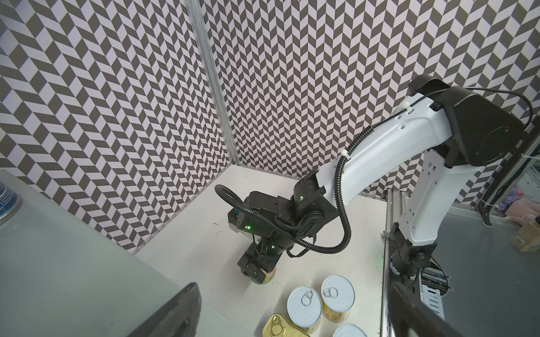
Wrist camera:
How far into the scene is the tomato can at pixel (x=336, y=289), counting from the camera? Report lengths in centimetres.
42.6 centimeters.
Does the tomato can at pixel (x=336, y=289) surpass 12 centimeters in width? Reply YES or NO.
NO.
